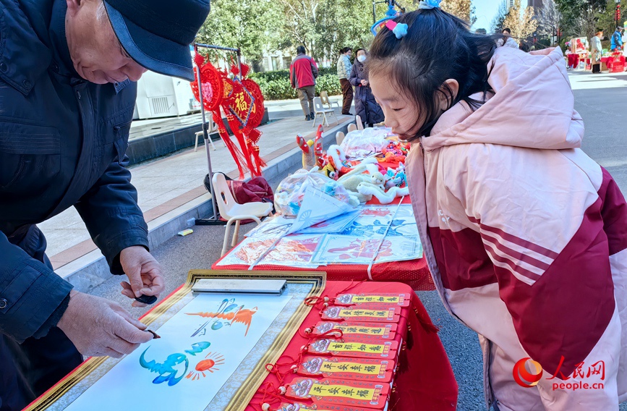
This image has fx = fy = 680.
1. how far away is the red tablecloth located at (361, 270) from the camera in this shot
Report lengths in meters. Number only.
2.98
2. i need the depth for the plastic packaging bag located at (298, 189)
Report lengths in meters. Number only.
3.75
